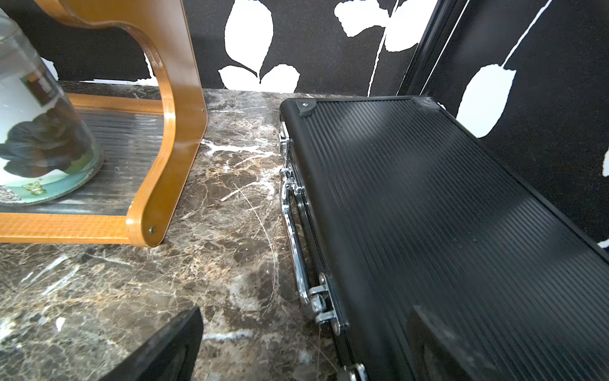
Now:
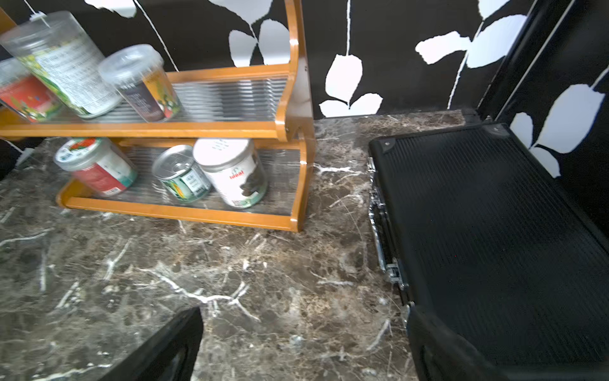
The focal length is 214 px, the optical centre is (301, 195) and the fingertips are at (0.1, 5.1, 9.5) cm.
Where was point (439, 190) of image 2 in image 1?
[376, 164]
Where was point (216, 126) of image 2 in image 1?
out of view
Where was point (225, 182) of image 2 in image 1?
out of view
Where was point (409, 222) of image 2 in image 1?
[340, 208]
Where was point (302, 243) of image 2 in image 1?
[160, 266]
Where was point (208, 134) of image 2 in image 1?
out of view
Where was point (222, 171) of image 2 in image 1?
out of view
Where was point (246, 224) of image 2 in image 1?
[30, 239]
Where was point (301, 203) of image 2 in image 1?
[157, 190]
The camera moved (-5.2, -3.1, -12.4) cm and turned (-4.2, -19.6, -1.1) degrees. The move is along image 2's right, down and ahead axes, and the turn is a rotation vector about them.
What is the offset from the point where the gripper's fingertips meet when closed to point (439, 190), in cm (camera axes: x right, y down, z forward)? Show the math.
Same point in image 1: (376, 164)
Lens distortion: small
With the camera's turn undone = (376, 164) rotated by (4.2, 19.6, 1.1) degrees = (477, 142)
Parallax in y = 142 - 190 = -48 px
Pixels from centre = 142 - 195 = -53 px
Depth = (focal length * move down - pixels from centre * move ahead) / parallax = (214 * (-3.1) - (-53) * (-12.4)) / (-48) = (-663.4 - 657.2) / (-48) = -1320.6 / (-48) = 27.5 cm
Right of the camera = (x - centre x) * depth / focal length = (439 - 301) * 27.5 / 214 = 17.7 cm
Down from the camera = (y - centre y) * depth / focal length = (190 - 195) * 27.5 / 214 = -0.6 cm
Offset = (right, down, depth) - fingertips = (17.7, -0.6, 27.5) - (0.1, 5.1, 9.5) = (17.6, -5.7, 18.0) cm
Between the fingers? no
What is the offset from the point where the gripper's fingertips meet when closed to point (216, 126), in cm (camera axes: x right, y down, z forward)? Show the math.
Same point in image 1: out of view, so can't triangulate
Depth by eye: about 25.9 cm
Right of the camera: about -10.3 cm
Down from the camera: about -7.8 cm
Offset = (right, down, depth) - fingertips = (-10.3, -7.8, 25.9) - (0.1, 5.1, 9.5) = (-10.4, -12.9, 16.4) cm
Between the fingers? no
